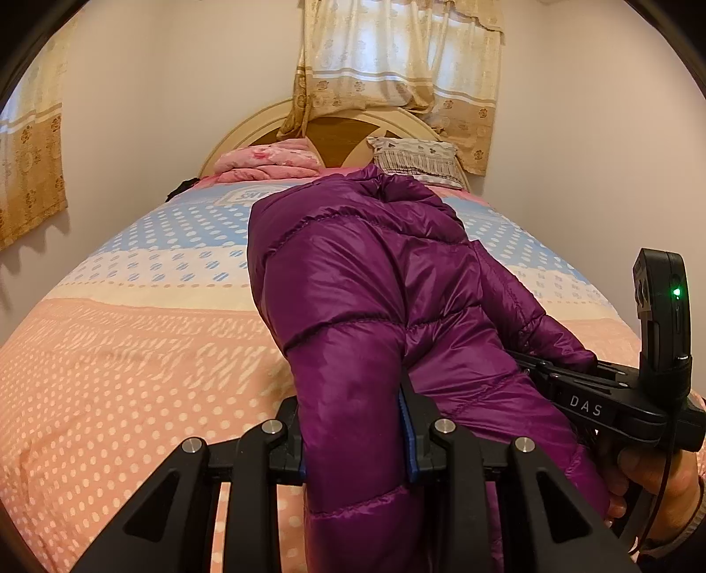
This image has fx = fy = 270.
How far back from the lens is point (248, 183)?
approximately 114.4 centimeters

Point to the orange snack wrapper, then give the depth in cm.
I can't see the orange snack wrapper here.

